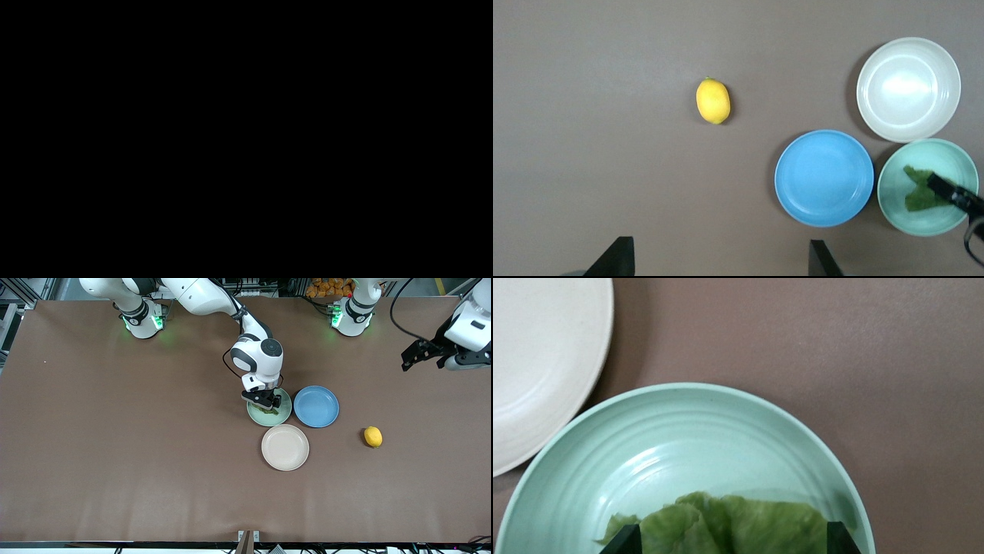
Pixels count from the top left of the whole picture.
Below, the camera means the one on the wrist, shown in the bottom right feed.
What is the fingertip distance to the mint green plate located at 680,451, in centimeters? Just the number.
5.3
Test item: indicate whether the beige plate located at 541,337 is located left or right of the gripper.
left
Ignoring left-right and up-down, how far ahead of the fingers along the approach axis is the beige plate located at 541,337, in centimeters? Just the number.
3.7
